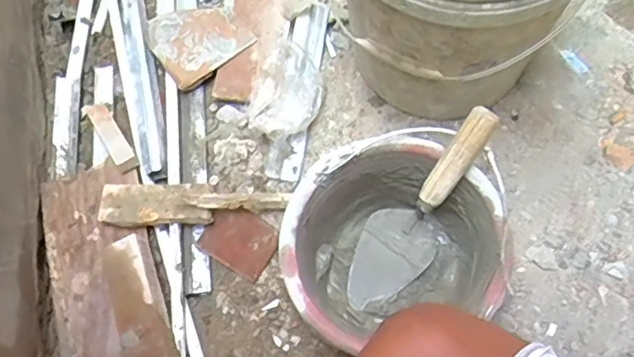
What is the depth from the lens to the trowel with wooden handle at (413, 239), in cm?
73.9
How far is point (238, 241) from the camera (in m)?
0.856
